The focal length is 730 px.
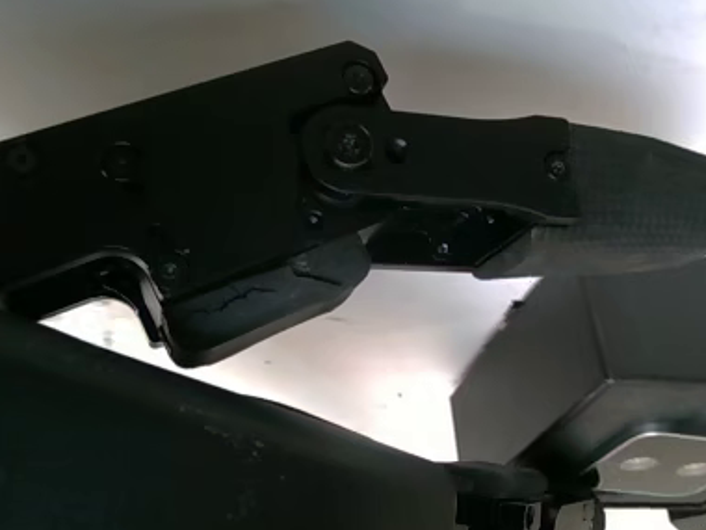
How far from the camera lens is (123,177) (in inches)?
3.05

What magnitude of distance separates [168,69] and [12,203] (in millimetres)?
62

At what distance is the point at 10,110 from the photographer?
13.6 cm

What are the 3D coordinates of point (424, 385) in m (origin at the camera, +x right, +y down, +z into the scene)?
(0.023, 0.038, 0.231)

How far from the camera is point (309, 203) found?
3.33 inches

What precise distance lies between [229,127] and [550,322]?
4.66 inches

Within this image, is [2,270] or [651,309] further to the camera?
[651,309]

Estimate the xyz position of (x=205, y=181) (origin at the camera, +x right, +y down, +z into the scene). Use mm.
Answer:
(-16, -9, 81)

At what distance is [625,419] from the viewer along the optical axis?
0.560 feet

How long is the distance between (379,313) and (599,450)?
0.067m

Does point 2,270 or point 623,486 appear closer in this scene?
point 2,270

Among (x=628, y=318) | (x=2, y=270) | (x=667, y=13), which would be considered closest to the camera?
(x=2, y=270)

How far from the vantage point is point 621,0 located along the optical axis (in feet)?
0.384

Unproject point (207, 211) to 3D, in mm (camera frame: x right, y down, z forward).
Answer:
(-16, -6, 80)

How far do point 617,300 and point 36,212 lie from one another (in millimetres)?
130

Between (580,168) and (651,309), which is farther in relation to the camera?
(651,309)

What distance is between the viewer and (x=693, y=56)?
0.414 feet

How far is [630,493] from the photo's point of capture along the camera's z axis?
0.210 m

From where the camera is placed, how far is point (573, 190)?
3.70 inches

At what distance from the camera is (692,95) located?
0.134 meters

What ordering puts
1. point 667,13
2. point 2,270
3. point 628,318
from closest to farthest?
1. point 2,270
2. point 667,13
3. point 628,318

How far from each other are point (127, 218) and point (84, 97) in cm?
6.7
